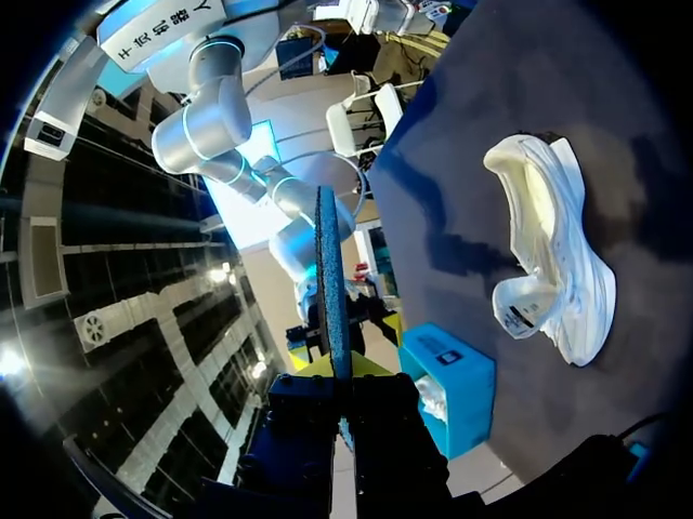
Prompt: Find the real distance, not the image one, between pixel column 416, row 301 and pixel column 538, row 291. I need it in cm. Round it.
Response: It comes to 69 centimeters.

Prompt: What depth does the camera see pixel column 363, row 210 at in cm? Round it.
Response: Depth: 223 centimeters.

Prompt: Pixel column 416, row 301 or pixel column 538, row 291: which one is farther away from the camera?
Response: It would be pixel column 416, row 301.

